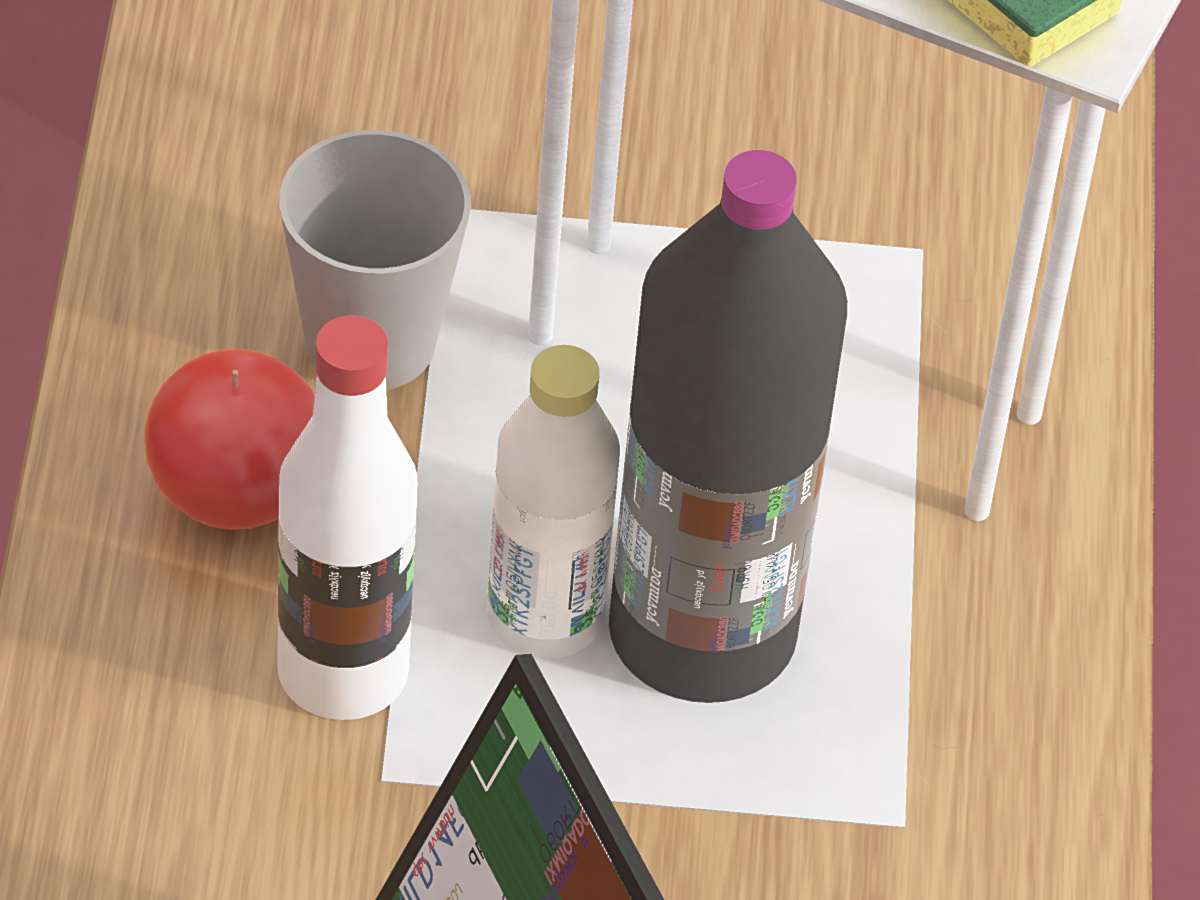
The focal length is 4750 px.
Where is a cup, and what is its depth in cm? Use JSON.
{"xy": [376, 225], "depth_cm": 228.0}
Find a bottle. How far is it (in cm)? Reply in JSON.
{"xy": [346, 536], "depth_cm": 204.8}
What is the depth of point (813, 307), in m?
1.992
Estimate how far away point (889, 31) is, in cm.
244.6
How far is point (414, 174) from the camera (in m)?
2.252
